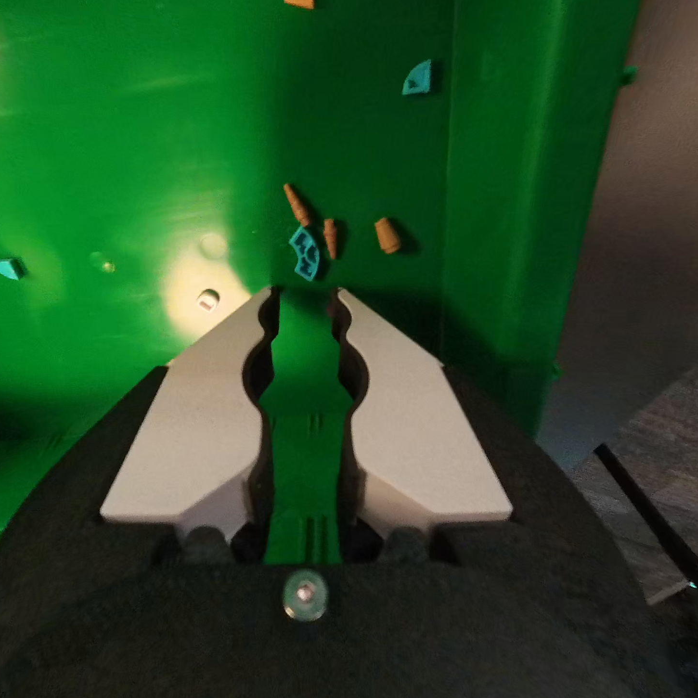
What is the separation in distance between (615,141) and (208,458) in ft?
0.501

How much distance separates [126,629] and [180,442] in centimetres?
3.2

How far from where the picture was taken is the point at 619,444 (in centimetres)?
109.9

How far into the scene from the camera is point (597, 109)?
81mm

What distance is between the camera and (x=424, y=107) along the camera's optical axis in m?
0.119

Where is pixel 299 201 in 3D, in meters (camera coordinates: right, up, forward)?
(-0.018, 0.051, 0.131)

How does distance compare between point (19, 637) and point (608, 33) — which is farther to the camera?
point (608, 33)

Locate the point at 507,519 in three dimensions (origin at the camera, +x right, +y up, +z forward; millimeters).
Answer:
(25, -27, 68)

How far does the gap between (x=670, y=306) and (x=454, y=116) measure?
0.119 meters

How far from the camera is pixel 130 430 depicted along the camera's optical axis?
74 mm

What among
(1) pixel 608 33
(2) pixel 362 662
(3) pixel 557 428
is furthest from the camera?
(3) pixel 557 428

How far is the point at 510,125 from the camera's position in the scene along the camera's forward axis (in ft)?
0.299

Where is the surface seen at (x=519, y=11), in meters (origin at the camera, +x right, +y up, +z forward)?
(0.034, 0.069, 0.080)

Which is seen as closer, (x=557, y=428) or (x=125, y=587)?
(x=125, y=587)

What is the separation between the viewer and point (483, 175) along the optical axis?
4.27 inches

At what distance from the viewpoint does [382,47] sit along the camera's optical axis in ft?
0.360

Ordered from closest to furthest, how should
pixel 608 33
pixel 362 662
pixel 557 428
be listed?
1. pixel 362 662
2. pixel 608 33
3. pixel 557 428

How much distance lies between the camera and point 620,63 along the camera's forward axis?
77mm

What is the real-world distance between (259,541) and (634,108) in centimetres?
19.2

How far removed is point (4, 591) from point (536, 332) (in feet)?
0.408

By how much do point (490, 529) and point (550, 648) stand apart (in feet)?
0.056

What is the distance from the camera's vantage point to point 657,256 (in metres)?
0.155
